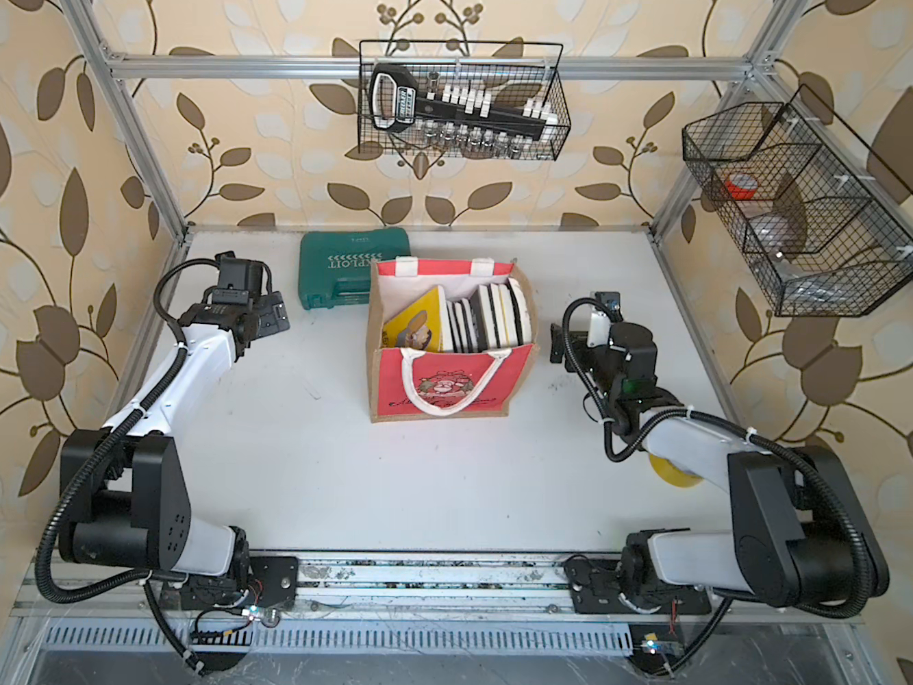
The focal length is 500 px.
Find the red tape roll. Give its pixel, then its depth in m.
(740, 185), 0.818 m
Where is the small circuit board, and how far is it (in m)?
(657, 647), 0.706 m
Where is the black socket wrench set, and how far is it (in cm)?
(453, 119), 86.6 cm
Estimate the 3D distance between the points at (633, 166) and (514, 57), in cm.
39.6
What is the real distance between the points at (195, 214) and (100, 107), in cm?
33.5
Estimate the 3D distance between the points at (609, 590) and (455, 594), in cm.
22.4
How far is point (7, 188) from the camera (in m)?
0.72
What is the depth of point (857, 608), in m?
0.40
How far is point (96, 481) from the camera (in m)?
0.46
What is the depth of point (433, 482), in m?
0.86
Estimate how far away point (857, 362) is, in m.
0.74
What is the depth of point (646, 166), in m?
1.10
